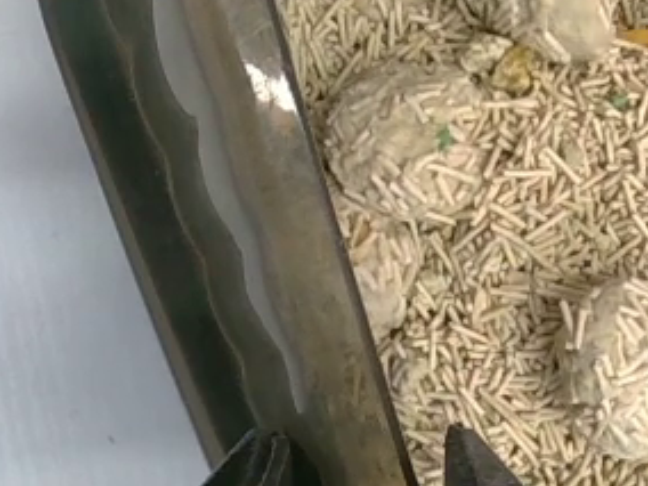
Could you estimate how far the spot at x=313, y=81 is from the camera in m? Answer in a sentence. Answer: I'd say 0.200m.
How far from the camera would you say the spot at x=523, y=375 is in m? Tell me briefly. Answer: Depth: 0.196m.
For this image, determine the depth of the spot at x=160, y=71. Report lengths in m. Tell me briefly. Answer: Maybe 0.143m.
